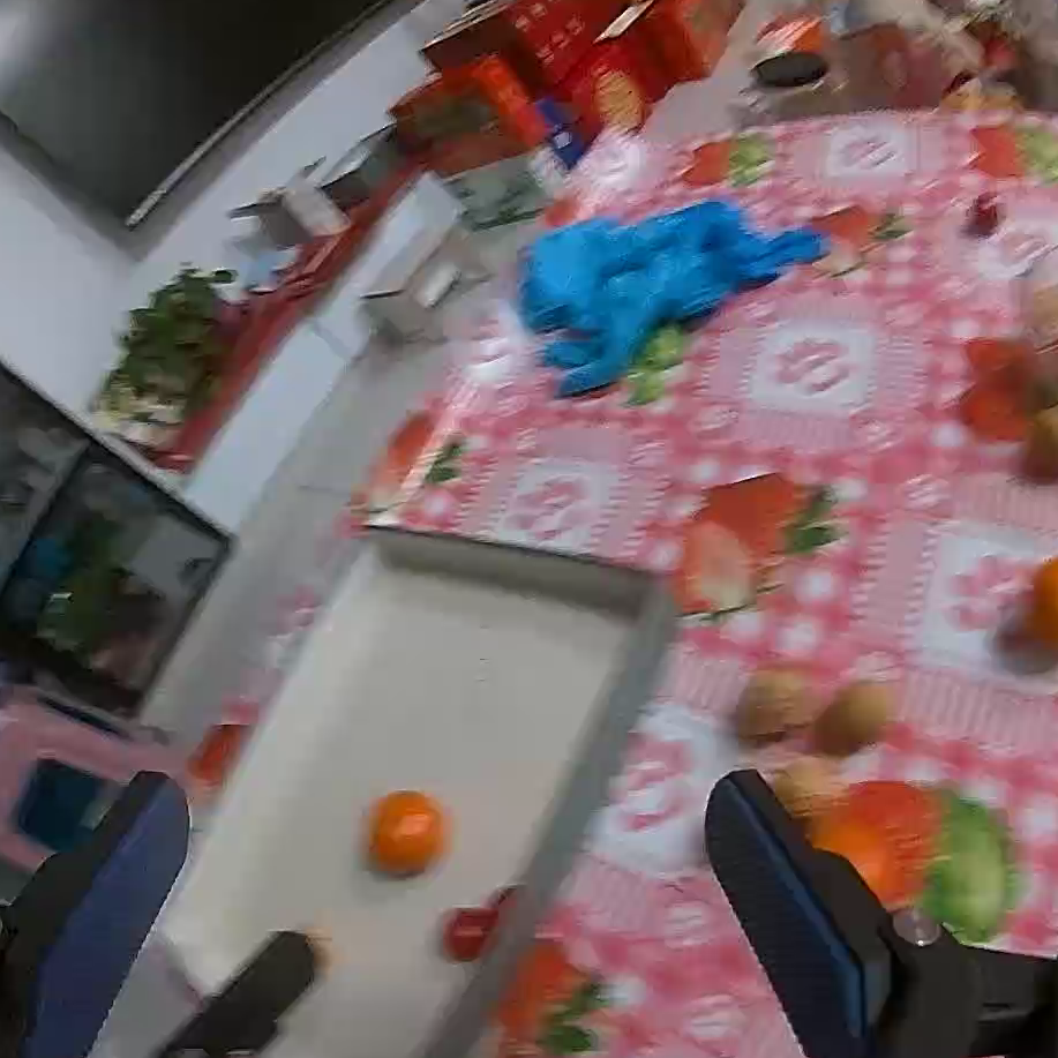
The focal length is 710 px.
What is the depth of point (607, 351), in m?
0.421
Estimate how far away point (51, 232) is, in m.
1.403
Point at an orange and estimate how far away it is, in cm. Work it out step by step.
Location: (406, 823)
Opposite edges: (369, 833), (445, 833)
Size in the image = 445 - 369 = 76 px
True size ≈ 3.5 cm
Distance from the camera = focal length × true size / size in the image = 710 × 3.5 / 76 = 32.7 cm
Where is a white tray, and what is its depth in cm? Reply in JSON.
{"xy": [490, 677], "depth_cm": 36.2}
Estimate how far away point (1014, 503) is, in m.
0.235
